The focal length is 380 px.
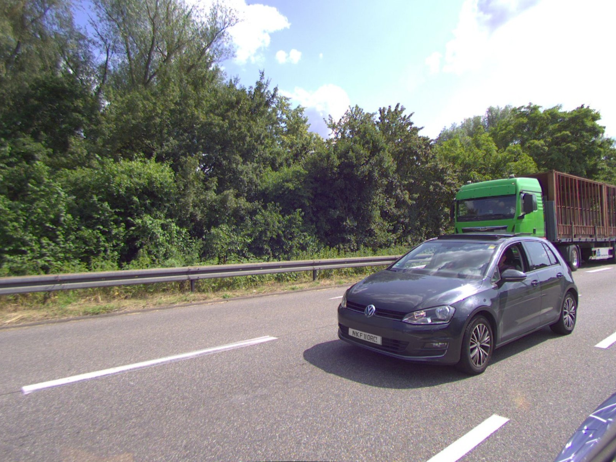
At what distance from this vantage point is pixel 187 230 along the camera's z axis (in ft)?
47.0

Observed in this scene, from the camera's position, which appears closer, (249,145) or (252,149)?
(249,145)

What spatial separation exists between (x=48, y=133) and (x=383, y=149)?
773 inches

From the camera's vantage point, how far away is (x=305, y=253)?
1356cm

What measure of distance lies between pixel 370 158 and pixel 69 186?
40.3 ft

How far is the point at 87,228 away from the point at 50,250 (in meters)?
1.23

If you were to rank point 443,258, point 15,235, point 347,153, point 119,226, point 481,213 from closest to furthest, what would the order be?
point 443,258, point 15,235, point 119,226, point 481,213, point 347,153

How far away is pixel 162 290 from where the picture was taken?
378 inches

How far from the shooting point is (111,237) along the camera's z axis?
1143 cm

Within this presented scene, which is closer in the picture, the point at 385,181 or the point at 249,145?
the point at 249,145

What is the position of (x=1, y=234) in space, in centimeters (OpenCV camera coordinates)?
(-871, 8, 1056)

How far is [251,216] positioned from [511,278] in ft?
46.0

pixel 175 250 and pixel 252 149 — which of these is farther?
pixel 252 149

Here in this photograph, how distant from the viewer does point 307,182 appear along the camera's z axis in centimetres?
1653

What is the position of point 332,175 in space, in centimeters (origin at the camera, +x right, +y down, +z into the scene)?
(103, -230, 1642)

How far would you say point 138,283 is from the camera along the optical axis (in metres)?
8.31

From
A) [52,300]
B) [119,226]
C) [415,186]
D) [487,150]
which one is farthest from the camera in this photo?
[487,150]

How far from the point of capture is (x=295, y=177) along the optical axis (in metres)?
16.5

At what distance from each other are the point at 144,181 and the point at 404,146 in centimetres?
1461

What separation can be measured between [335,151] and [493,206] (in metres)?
6.97

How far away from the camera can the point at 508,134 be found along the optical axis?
124 feet

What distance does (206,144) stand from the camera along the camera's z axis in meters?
16.2

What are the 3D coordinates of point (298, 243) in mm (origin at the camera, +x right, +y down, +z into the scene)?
(-383, 458, 15283)
